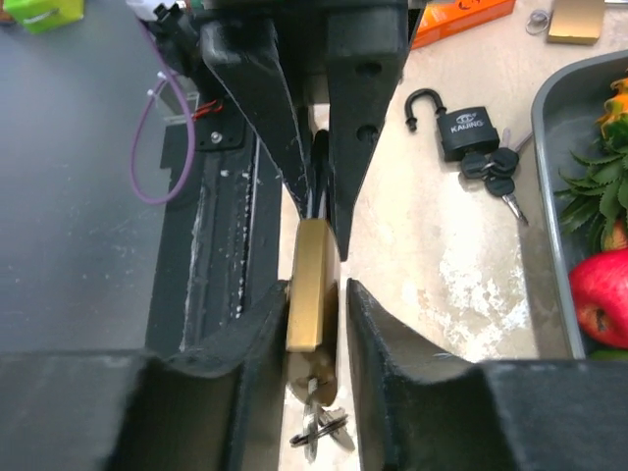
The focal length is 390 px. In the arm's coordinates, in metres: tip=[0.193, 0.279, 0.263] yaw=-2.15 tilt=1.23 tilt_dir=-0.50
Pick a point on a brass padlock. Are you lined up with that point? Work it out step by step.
Brass padlock: at (312, 285)
Spot straight below the gripper: (318, 287)
Error right in the image ≈ 0.005 m
Error up in the image ≈ -0.006 m
Image right, in the arm's axes = (cos(yaw), sin(yaw)) = (cos(-2.15), sin(-2.15)) = (-0.547, -0.837)
Image up, in the arm's axes = (-sin(yaw), cos(yaw)) = (0.837, -0.547)
Move = error right × image right + error up × image up = 0.005 × (-0.547, -0.837) + (-0.006) × (0.837, -0.547) = (-0.008, -0.001) m
Target = tip + move = (0.193, 0.279) + (-0.008, -0.001) = (0.185, 0.278) m
Distance to move = √((-0.008)² + (-0.001)²) = 0.008 m
Lined up (within 0.02 m)? 0.008 < 0.02, so yes
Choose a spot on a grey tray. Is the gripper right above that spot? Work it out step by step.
Grey tray: at (561, 263)
Spot straight below the gripper: (318, 287)
Error right in the image ≈ 0.157 m
Error up in the image ≈ 0.055 m
Image right, in the arm's axes = (cos(yaw), sin(yaw)) = (cos(-2.15), sin(-2.15)) = (-0.547, -0.837)
Image up, in the arm's axes = (-sin(yaw), cos(yaw)) = (0.837, -0.547)
Move = error right × image right + error up × image up = 0.157 × (-0.547, -0.837) + 0.055 × (0.837, -0.547) = (-0.040, -0.161) m
Target = tip + move = (0.193, 0.279) + (-0.040, -0.161) = (0.153, 0.118) m
Distance to move = √((-0.040)² + (-0.161)²) = 0.166 m
Lined up (within 0.02 m)? 0.166 ≥ 0.02, so no
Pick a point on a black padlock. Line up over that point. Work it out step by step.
Black padlock: at (466, 132)
Spot straight below the gripper: (318, 287)
Error right in the image ≈ 0.106 m
Error up in the image ≈ 0.207 m
Image right, in the arm's axes = (cos(yaw), sin(yaw)) = (cos(-2.15), sin(-2.15)) = (-0.547, -0.837)
Image up, in the arm's axes = (-sin(yaw), cos(yaw)) = (0.837, -0.547)
Move = error right × image right + error up × image up = 0.106 × (-0.547, -0.837) + 0.207 × (0.837, -0.547) = (0.115, -0.202) m
Target = tip + move = (0.193, 0.279) + (0.115, -0.202) = (0.308, 0.077) m
Distance to move = √(0.115² + (-0.202)²) = 0.232 m
Lined up before moving (within 0.02 m)? 0.232 ≥ 0.02, so no
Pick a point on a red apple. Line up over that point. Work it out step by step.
Red apple: at (603, 294)
Spot straight below the gripper: (318, 287)
Error right in the image ≈ 0.178 m
Error up in the image ≈ 0.027 m
Image right, in the arm's axes = (cos(yaw), sin(yaw)) = (cos(-2.15), sin(-2.15)) = (-0.547, -0.837)
Image up, in the arm's axes = (-sin(yaw), cos(yaw)) = (0.837, -0.547)
Move = error right × image right + error up × image up = 0.178 × (-0.547, -0.837) + 0.027 × (0.837, -0.547) = (-0.075, -0.164) m
Target = tip + move = (0.193, 0.279) + (-0.075, -0.164) = (0.118, 0.115) m
Distance to move = √((-0.075)² + (-0.164)²) = 0.180 m
Lined up before moving (within 0.02 m)? 0.180 ≥ 0.02, so no
